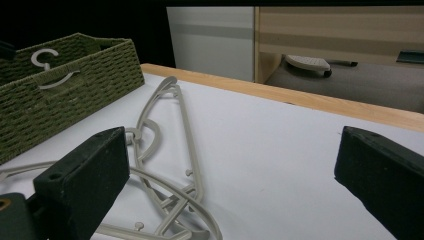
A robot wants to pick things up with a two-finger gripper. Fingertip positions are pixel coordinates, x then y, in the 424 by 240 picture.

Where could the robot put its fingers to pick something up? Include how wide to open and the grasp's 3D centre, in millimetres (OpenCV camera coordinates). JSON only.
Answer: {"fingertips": [[172, 217], [202, 187]], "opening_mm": 54, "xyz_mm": [-28, 102, 273]}

